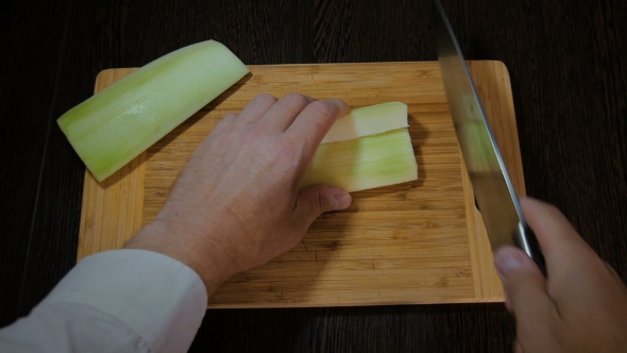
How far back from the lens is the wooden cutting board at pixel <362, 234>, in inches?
21.0 in
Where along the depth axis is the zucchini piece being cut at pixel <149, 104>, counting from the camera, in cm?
54.6 cm
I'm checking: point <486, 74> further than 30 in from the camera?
no
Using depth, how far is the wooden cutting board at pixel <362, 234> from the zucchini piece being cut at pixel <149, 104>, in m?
0.204 m
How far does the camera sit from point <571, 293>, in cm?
37.1 cm
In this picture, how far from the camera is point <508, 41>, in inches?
24.8 in
